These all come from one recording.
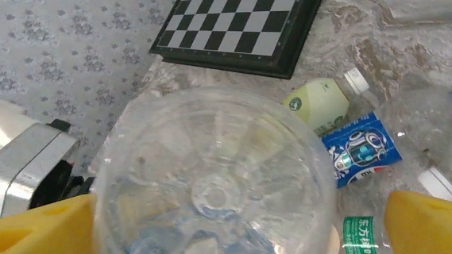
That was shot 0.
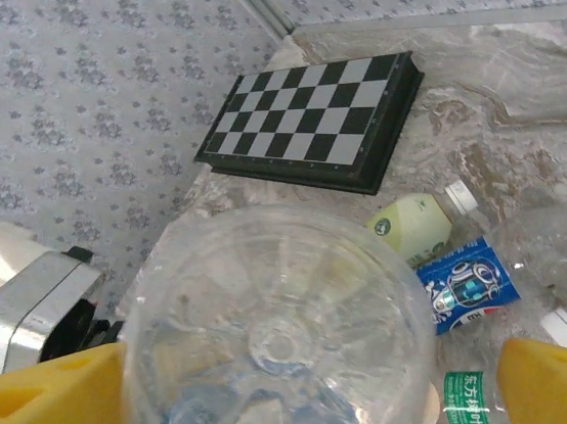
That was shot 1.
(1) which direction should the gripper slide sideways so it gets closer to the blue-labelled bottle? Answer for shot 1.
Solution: right
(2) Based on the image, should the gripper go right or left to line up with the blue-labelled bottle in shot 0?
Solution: right
